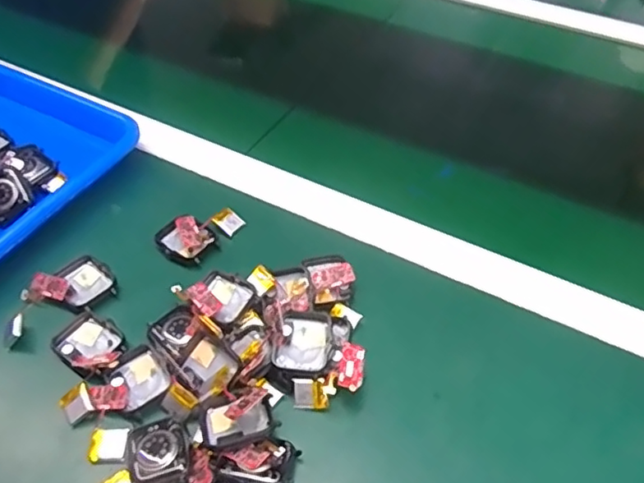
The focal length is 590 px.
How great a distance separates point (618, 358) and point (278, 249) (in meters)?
0.259

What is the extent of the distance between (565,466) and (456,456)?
0.215ft

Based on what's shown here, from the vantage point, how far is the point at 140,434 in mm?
366

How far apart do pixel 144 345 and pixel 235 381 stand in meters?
0.075

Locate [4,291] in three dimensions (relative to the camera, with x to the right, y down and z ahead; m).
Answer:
(-0.238, 0.037, 0.446)

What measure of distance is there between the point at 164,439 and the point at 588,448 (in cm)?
26.0

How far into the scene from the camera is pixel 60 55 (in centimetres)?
136.0

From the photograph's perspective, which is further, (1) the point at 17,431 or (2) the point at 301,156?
(2) the point at 301,156

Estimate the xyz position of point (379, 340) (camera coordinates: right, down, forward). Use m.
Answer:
(0.041, 0.071, 0.424)

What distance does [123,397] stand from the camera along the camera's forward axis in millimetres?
380

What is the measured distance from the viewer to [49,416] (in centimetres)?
37.8

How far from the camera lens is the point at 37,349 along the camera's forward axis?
1.373 feet

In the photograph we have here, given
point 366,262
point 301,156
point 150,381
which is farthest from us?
point 301,156

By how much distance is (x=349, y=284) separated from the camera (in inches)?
17.32

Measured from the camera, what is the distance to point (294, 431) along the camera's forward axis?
0.374 m

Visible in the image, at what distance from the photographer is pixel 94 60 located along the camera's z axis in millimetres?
1370

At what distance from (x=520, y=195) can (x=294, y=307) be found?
22.2cm

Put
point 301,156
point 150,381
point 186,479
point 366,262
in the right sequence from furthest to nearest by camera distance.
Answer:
point 301,156
point 366,262
point 150,381
point 186,479

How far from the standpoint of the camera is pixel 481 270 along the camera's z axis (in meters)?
0.458

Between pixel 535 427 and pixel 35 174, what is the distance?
0.429 metres

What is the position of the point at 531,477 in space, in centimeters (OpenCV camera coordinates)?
(12.6, 14.2, 35.7)

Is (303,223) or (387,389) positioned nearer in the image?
(387,389)

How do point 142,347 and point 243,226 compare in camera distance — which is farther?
point 243,226
